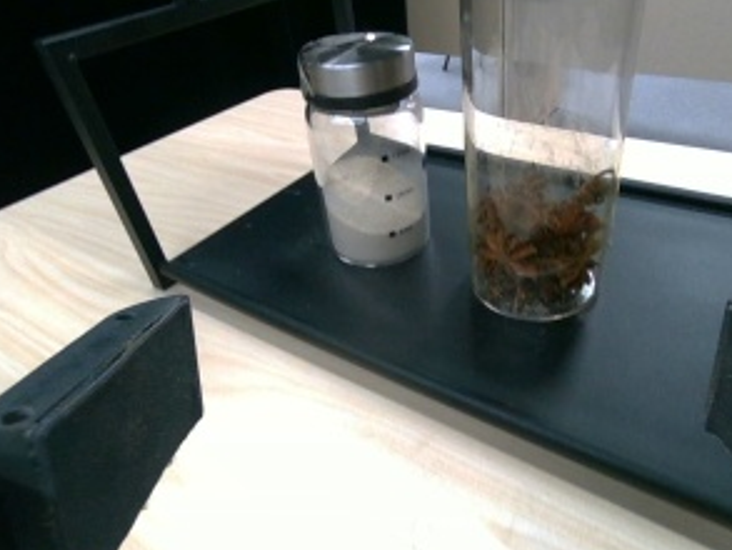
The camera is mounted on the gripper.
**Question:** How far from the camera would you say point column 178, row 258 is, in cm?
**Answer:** 32.7

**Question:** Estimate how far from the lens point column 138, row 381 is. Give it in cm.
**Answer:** 7.7

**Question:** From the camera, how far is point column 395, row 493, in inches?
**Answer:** 7.8

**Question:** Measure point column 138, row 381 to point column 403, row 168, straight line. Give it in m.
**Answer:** 0.207

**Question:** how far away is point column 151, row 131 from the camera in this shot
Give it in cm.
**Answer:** 115.8

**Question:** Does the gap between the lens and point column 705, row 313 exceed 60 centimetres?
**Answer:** No.

